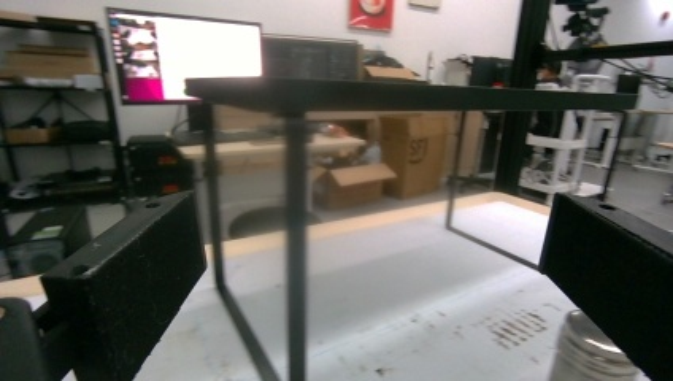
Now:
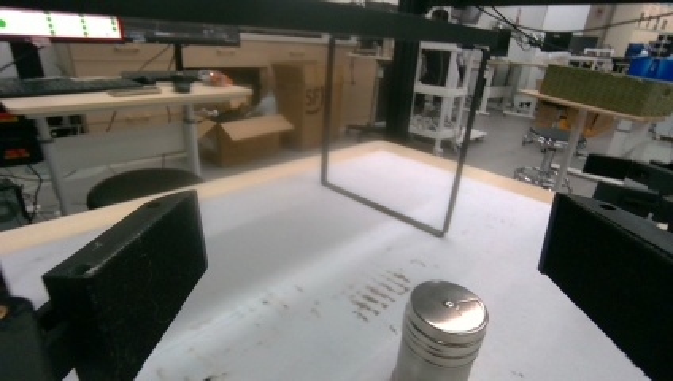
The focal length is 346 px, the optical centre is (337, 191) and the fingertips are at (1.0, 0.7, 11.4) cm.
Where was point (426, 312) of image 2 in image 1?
[584, 332]
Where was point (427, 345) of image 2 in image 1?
[586, 360]
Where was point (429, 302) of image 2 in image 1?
[585, 325]
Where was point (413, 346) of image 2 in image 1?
[571, 362]
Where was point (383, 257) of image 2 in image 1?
[516, 298]
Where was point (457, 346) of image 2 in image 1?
[614, 364]
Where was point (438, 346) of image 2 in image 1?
[596, 362]
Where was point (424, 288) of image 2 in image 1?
[577, 315]
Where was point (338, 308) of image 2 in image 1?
[479, 335]
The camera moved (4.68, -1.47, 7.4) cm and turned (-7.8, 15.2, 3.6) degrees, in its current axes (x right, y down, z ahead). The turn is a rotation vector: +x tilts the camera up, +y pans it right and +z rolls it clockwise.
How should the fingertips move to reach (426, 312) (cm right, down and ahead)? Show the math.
Same point in image 1: (584, 332)
Lens distortion: small
With the camera's turn undone = (584, 332) rotated by (7.8, -15.2, -3.6) degrees = (464, 255)
Shift in y = 255 − 312 = -57 px
Pixels from centre = 255 − 191 = 64 px
Depth = (focal length × move down − pixels from centre × move ahead) ÷ shift = (346 × (-1.47) − 64 × 7.4) ÷ (-57) = (-508.62 − 473.6) ÷ (-57) = -982.22 ÷ (-57) = 17.2 cm
Right of the camera = (x − centre x) × depth ÷ focal length = (426 − 337) × 17.2 ÷ 346 = 4.4 cm
Down from the camera = (y − centre y) × depth ÷ focal length = (312 − 191) × 17.2 ÷ 346 = 6.0 cm
From the fingertips = (right, down, depth) − fingertips = (4.4, 6.0, 17.2) − (1.0, 0.7, 11.4) = (3.4, 5.3, 5.8) cm
Would closing now pinch that exact spot? no
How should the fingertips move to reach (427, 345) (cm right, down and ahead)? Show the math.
Same point in image 1: (586, 360)
Lens distortion: small
With the camera's turn undone = (586, 360) rotated by (7.8, -15.2, -3.6) degrees = (465, 277)
Shift in y = 277 − 345 = -68 px
Pixels from centre = 277 − 191 = 86 px
Depth = (focal length × move down − pixels from centre × move ahead) ÷ shift = (346 × (-1.47) − 86 × 7.4) ÷ (-68) = (-508.62 − 636.4) ÷ (-68) = -1145.02 ÷ (-68) = 16.8 cm
Right of the camera = (x − centre x) × depth ÷ focal length = (427 − 337) × 16.8 ÷ 346 = 4.4 cm
Down from the camera = (y − centre y) × depth ÷ focal length = (345 − 191) × 16.8 ÷ 346 = 7.5 cm
From the fingertips = (right, down, depth) − fingertips = (4.4, 7.5, 16.8) − (1.0, 0.7, 11.4) = (3.4, 6.8, 5.4) cm
Would closing now pinch that exact spot? no
